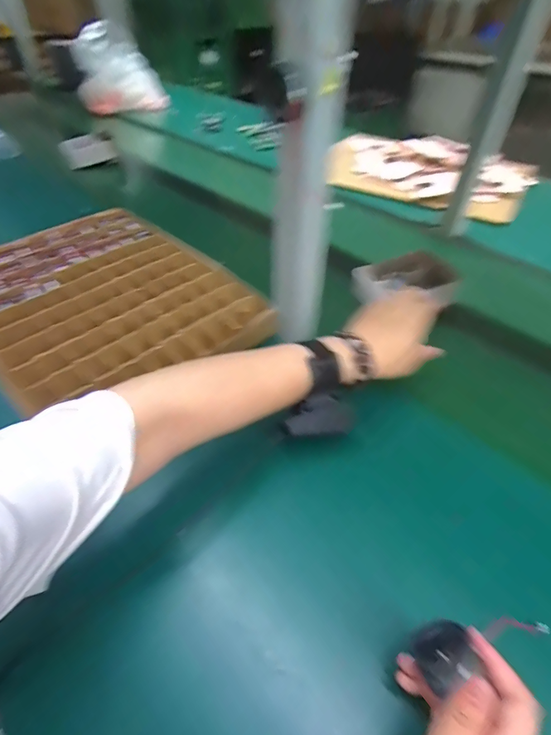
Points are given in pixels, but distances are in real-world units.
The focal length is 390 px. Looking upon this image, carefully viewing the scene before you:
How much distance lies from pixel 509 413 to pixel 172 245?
511mm

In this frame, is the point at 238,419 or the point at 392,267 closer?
the point at 238,419

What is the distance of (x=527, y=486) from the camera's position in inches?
17.20

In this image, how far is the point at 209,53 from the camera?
224.6 cm

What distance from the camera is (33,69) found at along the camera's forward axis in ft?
4.878

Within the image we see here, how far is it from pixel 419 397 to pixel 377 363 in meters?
0.117

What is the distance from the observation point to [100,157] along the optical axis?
0.949 metres

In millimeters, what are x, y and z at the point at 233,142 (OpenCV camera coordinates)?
(-120, -651, 1122)

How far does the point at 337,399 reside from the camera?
38.6 cm

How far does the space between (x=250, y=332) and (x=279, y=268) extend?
0.082 m

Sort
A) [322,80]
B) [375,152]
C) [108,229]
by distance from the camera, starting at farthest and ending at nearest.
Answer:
[375,152], [108,229], [322,80]

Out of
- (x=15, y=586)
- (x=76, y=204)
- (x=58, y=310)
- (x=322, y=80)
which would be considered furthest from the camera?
(x=76, y=204)

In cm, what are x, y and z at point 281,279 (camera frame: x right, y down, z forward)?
(0.7, -10.1, 44.6)

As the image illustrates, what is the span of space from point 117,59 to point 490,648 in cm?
139.2

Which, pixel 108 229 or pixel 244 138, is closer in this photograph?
pixel 108 229

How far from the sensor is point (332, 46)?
0.970 ft

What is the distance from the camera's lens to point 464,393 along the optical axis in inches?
18.57

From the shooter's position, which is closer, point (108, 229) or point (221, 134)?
point (108, 229)

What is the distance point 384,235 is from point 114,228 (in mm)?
478

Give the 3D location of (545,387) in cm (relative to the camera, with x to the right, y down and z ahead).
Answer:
(31.2, 2.4, 44.9)

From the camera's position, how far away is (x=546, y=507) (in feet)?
1.384

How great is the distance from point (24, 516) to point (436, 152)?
3.188ft

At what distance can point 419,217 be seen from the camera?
2.357ft
